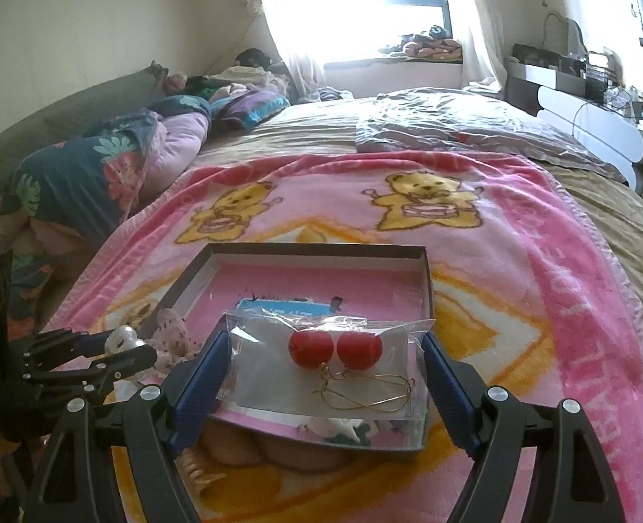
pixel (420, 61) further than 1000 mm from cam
Yes

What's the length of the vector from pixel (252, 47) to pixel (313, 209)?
259.5 cm

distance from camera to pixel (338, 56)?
227.0 cm

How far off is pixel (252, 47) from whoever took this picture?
210.1 cm

